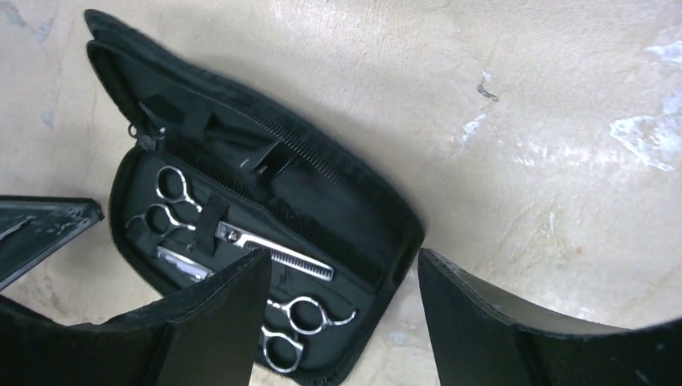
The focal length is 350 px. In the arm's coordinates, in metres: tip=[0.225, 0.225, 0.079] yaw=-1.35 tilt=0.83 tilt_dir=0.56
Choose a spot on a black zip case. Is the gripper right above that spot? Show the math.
Black zip case: at (237, 182)
Going straight down, the gripper lands at: (378, 238)
Error right in the picture ~ -0.093 m
Error up in the picture ~ 0.032 m
Picture right, in the arm's axes = (cos(yaw), sin(yaw)) = (cos(-1.35), sin(-1.35)) = (0.219, -0.976)
Picture up, in the arm's axes = (-sin(yaw), cos(yaw)) = (0.976, 0.219)
Move = error right * picture right + error up * picture up = -0.093 * (0.219, -0.976) + 0.032 * (0.976, 0.219) = (0.011, 0.098) m
Goal = tip + move = (0.225, 0.225) + (0.011, 0.098) = (0.236, 0.323) m
Distance to move = sqrt(0.011**2 + 0.098**2) = 0.099 m
Lined up (within 0.02 m)? 0.099 >= 0.02, so no
